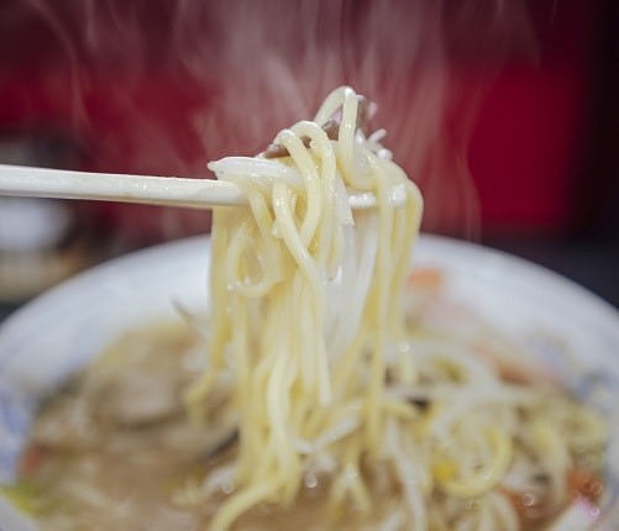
Q: What distance is there between the point at x=572, y=437 and the cooked noodle bundle near x=310, y=306?
A: Roughly 0.087 m
Q: does the cooked noodle bundle near x=310, y=306 sit further than 0.4 m away from the lens
A: No
Q: How far from the camera would you say the point at x=226, y=314 is?
A: Roughly 0.286 m
Q: I'd like to know the distance between the point at x=226, y=314 and the point at x=510, y=431.
A: Roughly 0.088 m
Q: What is the depth value of the point at x=572, y=437?
A: Roughly 0.309 m
Q: Tell me how far into the scene the point at x=313, y=441 sits, measured from the camera.
A: Roughly 0.296 m
